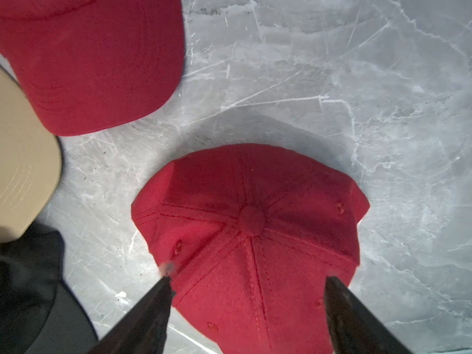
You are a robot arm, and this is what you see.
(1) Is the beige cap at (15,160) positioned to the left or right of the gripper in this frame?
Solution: left
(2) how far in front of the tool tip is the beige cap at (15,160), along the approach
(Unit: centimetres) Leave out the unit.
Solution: 11
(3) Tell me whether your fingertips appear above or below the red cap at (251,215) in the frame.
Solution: below
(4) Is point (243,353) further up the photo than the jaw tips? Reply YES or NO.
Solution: NO
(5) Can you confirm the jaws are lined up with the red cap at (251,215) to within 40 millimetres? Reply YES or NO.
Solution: YES
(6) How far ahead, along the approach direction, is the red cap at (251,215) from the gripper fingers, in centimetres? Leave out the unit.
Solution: 3
